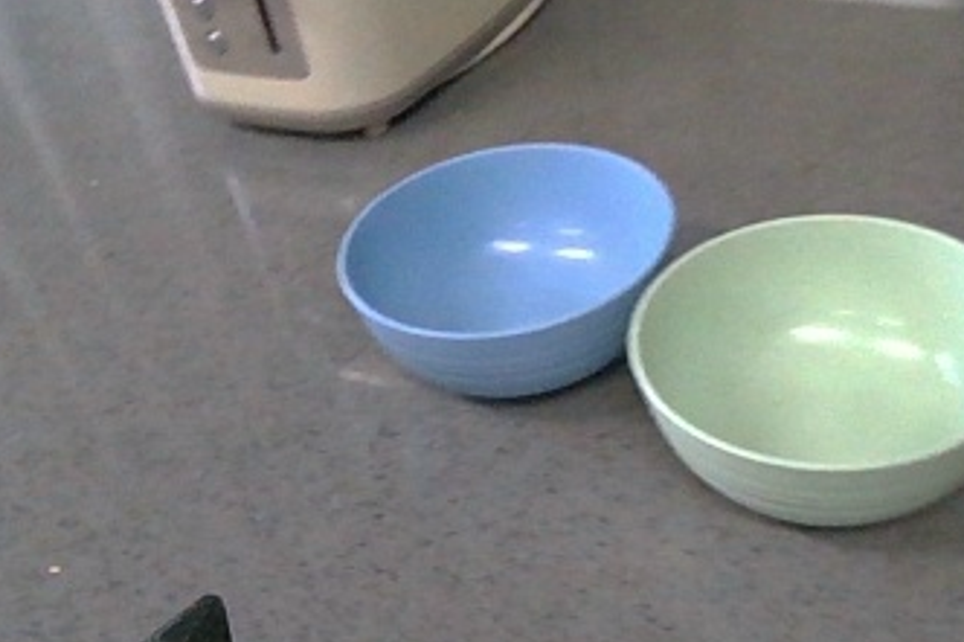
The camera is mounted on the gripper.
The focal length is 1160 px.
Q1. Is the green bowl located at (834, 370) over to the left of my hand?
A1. no

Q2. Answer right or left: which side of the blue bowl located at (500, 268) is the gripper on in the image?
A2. right

